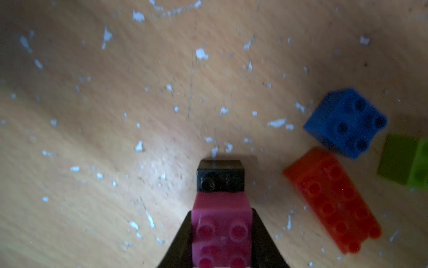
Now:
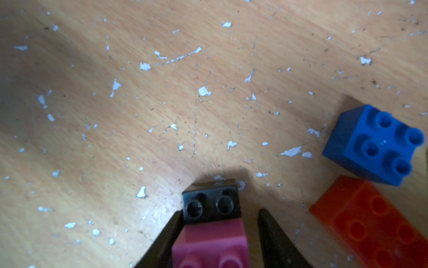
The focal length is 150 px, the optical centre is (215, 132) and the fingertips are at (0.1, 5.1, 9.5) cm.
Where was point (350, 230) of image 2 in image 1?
[309, 188]
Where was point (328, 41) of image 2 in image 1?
[334, 13]
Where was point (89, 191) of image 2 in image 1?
[90, 142]
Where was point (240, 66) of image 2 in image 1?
[240, 30]
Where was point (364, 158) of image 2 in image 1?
[334, 135]
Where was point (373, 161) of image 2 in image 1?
[341, 138]
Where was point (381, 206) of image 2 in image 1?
[337, 173]
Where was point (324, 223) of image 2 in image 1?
[291, 182]
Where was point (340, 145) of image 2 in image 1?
[319, 121]
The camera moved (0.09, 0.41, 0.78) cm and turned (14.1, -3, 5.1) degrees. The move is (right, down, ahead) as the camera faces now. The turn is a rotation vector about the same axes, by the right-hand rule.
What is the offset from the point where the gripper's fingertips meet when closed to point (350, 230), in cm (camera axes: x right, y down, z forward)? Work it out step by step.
Match in image 1: (309, 188)
Lens distortion: small
Without the rotation = (309, 188) rotated by (-14.1, 3, -5.1) degrees = (341, 228)
Shift in x = 341 - 350 = -9 px, too small to triangulate
Depth by eye: about 7.5 cm
Right of the camera: about 6.8 cm
Down from the camera: about 4.6 cm
From the fingertips = (right, down, depth) - fingertips = (6.8, 4.6, 7.5) - (0.1, 5.1, 9.5) = (6.7, -0.5, -2.0) cm
Between the fingers? no
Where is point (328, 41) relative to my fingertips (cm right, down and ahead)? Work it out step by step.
Match in image 1: (334, 13)
Lens distortion: small
Without the rotation = (334, 13) rotated by (-14.1, 3, -5.1) degrees = (319, 52)
Shift in y = 52 - 41 = 11 px
Pixels from centre = 52 - 132 = -80 px
Depth = (focal length * move down - pixels from centre * move ahead) / shift = (150 * 0.41 - (-80) * 0.78) / 11 = (61.5 - (-62.4)) / 11 = 123.9 / 11 = 11.3 cm
Right of the camera: about 8.5 cm
Down from the camera: about -6.4 cm
From the fingertips = (right, down, depth) - fingertips = (8.5, -6.4, 11.3) - (0.1, 5.1, 9.5) = (8.4, -11.5, 1.8) cm
Between the fingers? no
